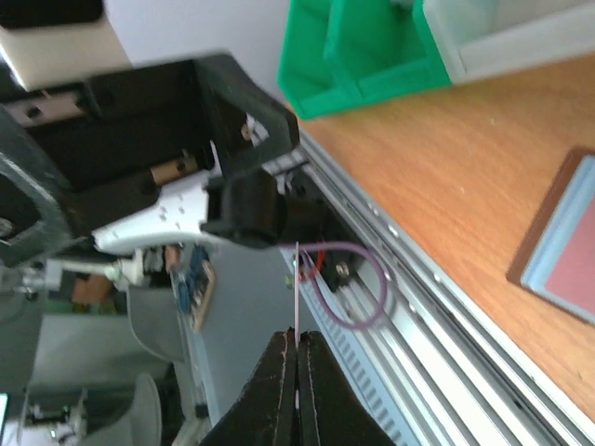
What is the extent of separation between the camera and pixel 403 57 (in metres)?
0.402

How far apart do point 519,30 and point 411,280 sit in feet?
0.732

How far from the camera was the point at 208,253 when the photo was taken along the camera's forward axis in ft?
2.676

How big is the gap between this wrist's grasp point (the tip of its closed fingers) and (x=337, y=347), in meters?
0.344

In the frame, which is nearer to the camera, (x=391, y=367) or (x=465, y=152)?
(x=465, y=152)

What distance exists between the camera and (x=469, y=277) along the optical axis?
30.0 centimetres

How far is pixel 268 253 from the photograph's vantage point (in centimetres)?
58.8

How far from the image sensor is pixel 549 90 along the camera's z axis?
0.267 metres

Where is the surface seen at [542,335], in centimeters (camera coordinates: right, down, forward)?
(17.1, 8.0, 24.9)

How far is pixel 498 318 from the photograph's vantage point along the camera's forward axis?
27.5 cm

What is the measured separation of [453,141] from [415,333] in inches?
7.05

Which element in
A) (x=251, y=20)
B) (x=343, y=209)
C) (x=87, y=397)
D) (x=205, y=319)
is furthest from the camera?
(x=87, y=397)

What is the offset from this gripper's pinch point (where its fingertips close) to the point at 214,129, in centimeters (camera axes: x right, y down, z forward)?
(-4.4, -8.3, 10.4)

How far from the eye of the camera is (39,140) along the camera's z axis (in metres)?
0.157

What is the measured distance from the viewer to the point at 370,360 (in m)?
0.372

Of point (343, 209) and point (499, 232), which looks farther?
point (343, 209)

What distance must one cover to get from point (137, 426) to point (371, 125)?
1361mm

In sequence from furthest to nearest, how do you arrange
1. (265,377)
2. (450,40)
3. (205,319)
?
(205,319)
(450,40)
(265,377)

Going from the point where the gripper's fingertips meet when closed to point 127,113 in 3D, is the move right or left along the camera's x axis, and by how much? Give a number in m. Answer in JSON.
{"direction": "left", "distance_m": 0.079}

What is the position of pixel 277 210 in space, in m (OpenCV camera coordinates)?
(-0.020, -0.011, 0.416)

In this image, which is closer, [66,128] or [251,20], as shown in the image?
[66,128]

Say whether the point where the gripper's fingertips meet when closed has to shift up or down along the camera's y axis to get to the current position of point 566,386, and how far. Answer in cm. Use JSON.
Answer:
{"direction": "down", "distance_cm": 7.4}

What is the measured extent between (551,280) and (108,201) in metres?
0.271

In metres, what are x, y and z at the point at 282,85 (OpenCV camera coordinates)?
(-0.017, -0.178, 0.484)

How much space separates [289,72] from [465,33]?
0.246 meters

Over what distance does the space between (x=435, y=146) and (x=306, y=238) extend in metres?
0.182

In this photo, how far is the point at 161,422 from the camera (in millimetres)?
1115
